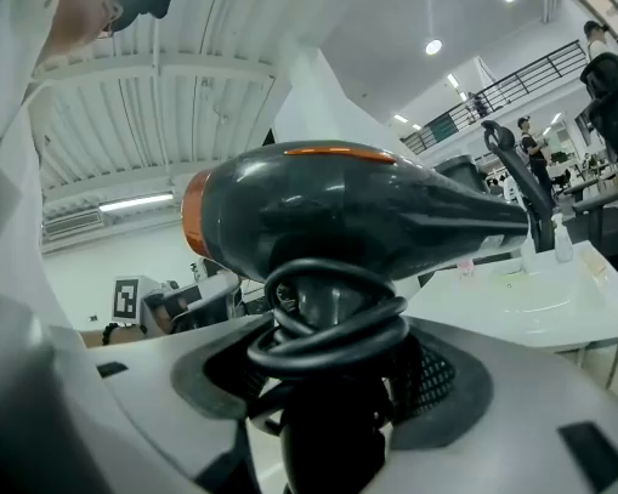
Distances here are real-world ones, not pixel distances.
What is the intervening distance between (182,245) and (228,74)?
11.454 feet

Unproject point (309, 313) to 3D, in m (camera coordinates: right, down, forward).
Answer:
(0.000, 0.034, 0.091)

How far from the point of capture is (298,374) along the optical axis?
70 mm

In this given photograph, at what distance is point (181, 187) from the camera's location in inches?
117.45

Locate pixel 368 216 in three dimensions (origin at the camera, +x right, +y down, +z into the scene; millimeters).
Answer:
(26, -13, 76)

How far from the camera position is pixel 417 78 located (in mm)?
3672

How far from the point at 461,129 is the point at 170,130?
655.8cm

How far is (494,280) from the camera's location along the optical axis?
505 mm

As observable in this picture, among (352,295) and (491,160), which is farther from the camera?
(491,160)

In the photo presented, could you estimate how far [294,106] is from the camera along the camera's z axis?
160.2cm

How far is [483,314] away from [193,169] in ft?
11.308

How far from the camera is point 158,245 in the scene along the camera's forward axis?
3.362 meters

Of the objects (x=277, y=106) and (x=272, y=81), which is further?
(x=277, y=106)

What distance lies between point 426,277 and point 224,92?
2.504 meters

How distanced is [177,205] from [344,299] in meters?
4.627

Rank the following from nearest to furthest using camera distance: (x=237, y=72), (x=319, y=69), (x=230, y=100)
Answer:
1. (x=319, y=69)
2. (x=237, y=72)
3. (x=230, y=100)

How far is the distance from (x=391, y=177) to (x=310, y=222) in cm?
4.3

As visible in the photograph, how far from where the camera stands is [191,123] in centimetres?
175.8

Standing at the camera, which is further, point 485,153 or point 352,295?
point 485,153

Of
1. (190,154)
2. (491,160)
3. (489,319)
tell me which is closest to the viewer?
(489,319)

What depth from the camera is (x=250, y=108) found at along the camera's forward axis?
5.707 feet

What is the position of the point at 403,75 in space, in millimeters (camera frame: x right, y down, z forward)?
(2704, -5041, 3649)

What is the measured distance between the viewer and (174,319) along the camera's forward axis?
0.665ft
